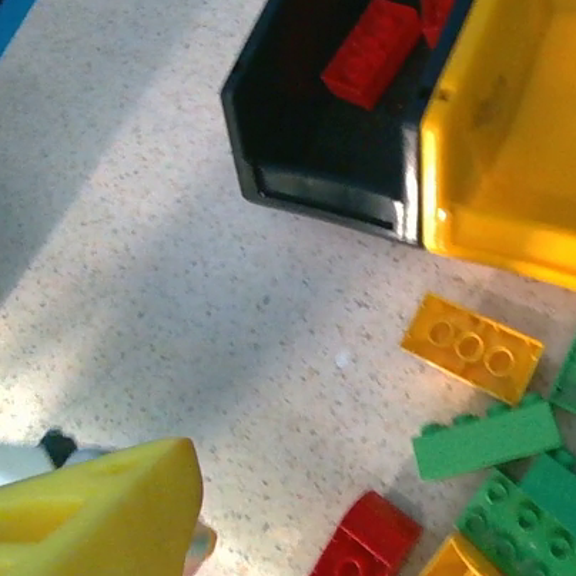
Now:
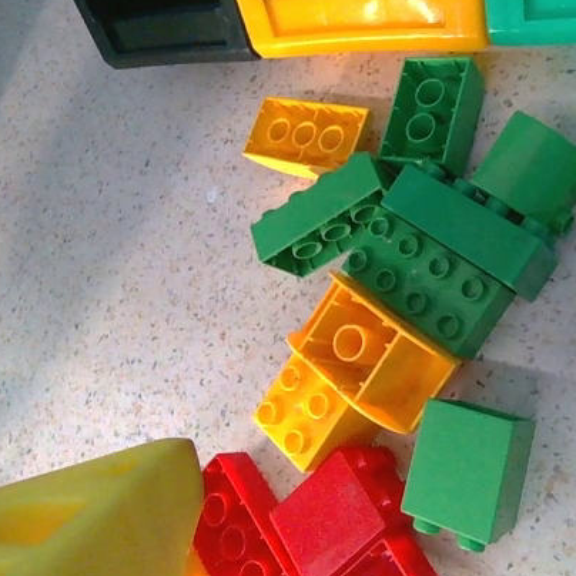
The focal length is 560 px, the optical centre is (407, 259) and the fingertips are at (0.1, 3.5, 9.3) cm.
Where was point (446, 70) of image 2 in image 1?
out of view
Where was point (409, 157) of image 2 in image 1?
out of view
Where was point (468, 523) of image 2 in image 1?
out of view
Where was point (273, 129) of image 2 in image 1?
[433, 329]
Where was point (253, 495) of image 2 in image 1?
out of view
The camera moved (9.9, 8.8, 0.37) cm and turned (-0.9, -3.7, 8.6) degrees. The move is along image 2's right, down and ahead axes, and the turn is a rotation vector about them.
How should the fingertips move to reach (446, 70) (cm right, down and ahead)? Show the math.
In image 1: out of view, so can't triangulate
Depth ≈ 23.8 cm
Right of the camera = (x − centre x) × depth ÷ focal length = (446 − 407) × 23.8 ÷ 560 = 1.7 cm
Down from the camera = (y − centre y) × depth ÷ focal length = (70 − 259) × 23.8 ÷ 560 = -8.0 cm
From the fingertips = (right, down, depth) − fingertips = (1.7, -8.0, 23.8) − (0.1, 3.5, 9.3) = (1.6, -11.5, 14.5) cm
Between the fingers? no
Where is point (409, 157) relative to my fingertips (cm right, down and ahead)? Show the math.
In image 1: out of view, so can't triangulate
Depth ≈ 23.9 cm
Right of the camera = (x − centre x) × depth ÷ focal length = (409 − 407) × 23.9 ÷ 560 = 0.1 cm
Down from the camera = (y − centre y) × depth ÷ focal length = (157 − 259) × 23.9 ÷ 560 = -4.4 cm
From the fingertips = (right, down, depth) − fingertips = (0.1, -4.4, 23.9) − (0.1, 3.5, 9.3) = (0.0, -7.9, 14.6) cm
Between the fingers? no
